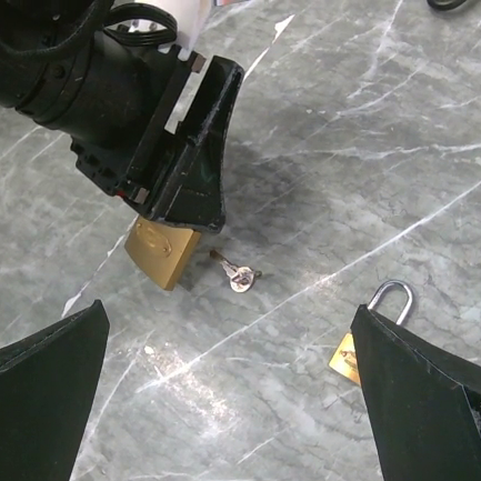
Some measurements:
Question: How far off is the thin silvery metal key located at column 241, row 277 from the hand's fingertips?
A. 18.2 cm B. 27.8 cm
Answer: A

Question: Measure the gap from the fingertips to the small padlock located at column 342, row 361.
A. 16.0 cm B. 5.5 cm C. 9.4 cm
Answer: A

